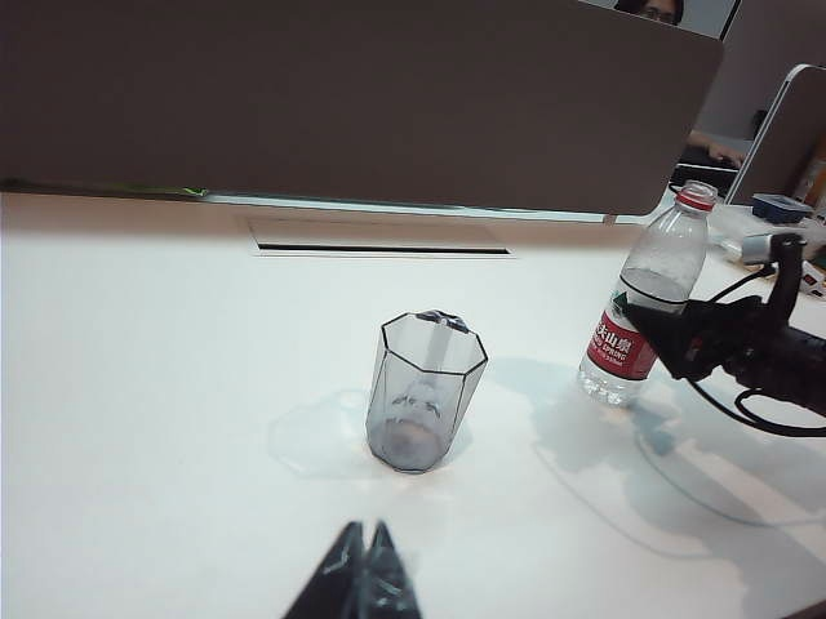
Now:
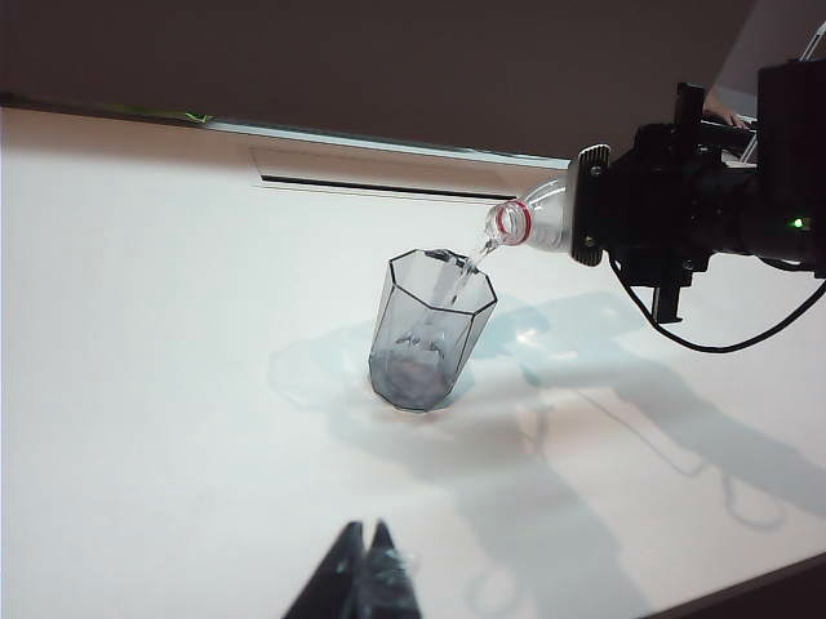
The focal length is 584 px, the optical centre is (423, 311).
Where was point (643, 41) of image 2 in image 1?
[620, 98]
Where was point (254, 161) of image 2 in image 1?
[252, 231]
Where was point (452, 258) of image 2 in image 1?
[443, 319]
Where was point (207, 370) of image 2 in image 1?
[206, 442]
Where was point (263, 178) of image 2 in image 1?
[261, 247]
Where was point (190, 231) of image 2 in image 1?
[189, 303]
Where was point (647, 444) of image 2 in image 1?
[648, 495]
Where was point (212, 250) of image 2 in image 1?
[211, 321]
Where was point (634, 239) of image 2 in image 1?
moved
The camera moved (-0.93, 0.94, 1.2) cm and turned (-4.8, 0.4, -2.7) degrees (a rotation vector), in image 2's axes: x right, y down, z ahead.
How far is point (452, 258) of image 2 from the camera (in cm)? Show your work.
Match in image 1: (443, 319)
Lens distortion: small
Without the rotation = (443, 319) rotated by (4.8, -0.4, 2.7) degrees = (440, 271)
Shift in y = 271 − 258 = 13 px
Pixels from centre = 271 − 311 = -40 px
Depth = (focal length × move down − pixels from centre × move ahead) ÷ shift = (584 × 0.94 − (-40) × 1.2) ÷ 13 = (548.96 − (-48)) ÷ 13 = 596.96 ÷ 13 = 45.9 cm
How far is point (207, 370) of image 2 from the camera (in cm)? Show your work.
Match in image 1: (206, 442)
Lens distortion: small
Without the rotation = (206, 442) rotated by (4.8, -0.4, 2.7) degrees = (200, 381)
Shift in y = 381 − 370 = 11 px
Pixels from centre = 381 − 311 = 70 px
Depth = (focal length × move down − pixels from centre × move ahead) ÷ shift = (584 × 0.94 − 70 × 1.2) ÷ 11 = (548.96 − 84) ÷ 11 = 464.96 ÷ 11 = 42.3 cm
